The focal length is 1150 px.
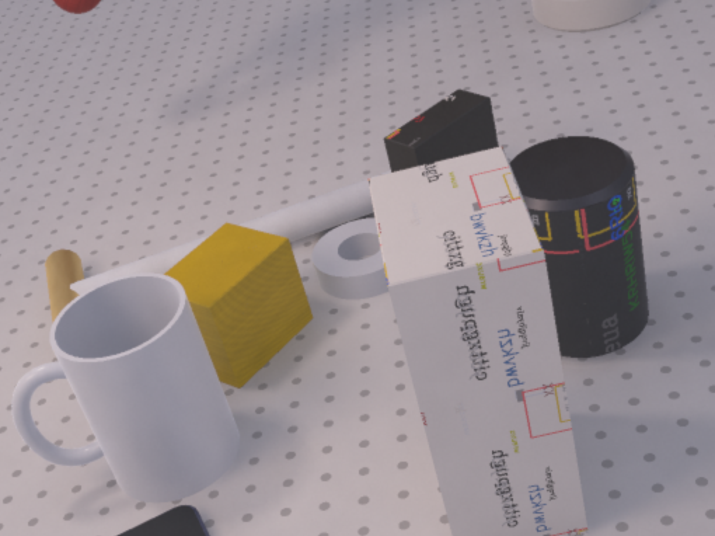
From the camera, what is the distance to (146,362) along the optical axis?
1.953ft

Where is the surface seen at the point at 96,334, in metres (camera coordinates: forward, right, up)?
(0.657, -0.149, -0.038)

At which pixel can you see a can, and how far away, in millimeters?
[588,240], 615 millimeters

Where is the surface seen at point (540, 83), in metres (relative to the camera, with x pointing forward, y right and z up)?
(0.953, 0.151, 0.152)

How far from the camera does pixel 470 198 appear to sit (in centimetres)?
51.0

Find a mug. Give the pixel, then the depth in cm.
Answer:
(139, 390), 60.2 cm

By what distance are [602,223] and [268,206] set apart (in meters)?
0.342

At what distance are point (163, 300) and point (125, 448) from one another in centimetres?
8.6

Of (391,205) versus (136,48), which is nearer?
(391,205)

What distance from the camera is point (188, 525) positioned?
2.025 ft

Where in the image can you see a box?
(481, 350)

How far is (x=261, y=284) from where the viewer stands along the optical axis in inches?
27.94

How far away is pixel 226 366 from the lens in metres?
0.708

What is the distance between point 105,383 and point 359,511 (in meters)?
0.149

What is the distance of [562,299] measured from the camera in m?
0.641

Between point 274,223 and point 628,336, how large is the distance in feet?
0.914

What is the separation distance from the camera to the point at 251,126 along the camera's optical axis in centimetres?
100.7

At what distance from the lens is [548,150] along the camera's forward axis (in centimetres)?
64.9

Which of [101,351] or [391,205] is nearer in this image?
[391,205]
